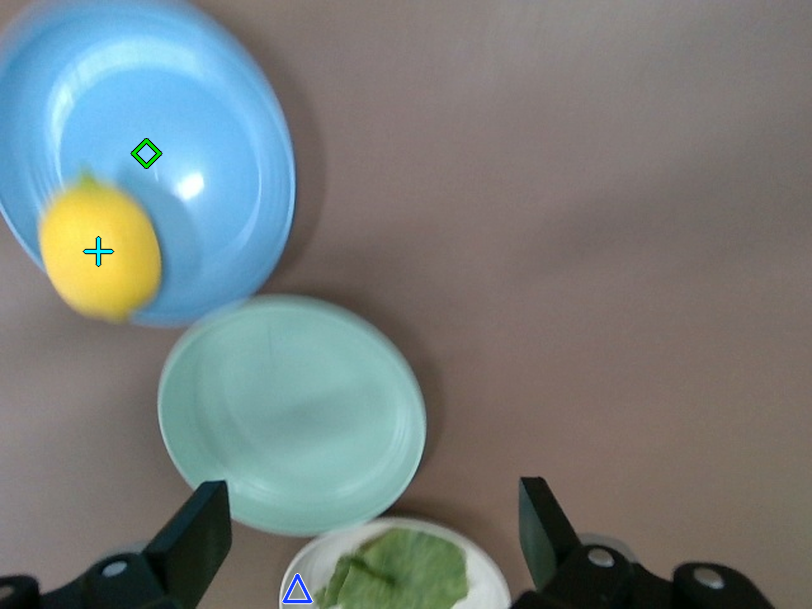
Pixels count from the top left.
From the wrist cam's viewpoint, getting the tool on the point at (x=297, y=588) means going down.
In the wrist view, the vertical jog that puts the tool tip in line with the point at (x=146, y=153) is 140mm up.
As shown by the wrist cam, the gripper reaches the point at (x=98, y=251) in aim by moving up.
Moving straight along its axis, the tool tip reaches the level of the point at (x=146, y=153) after 166mm.
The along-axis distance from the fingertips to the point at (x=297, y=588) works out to 231mm.
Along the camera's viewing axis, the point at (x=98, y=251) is 289mm out.
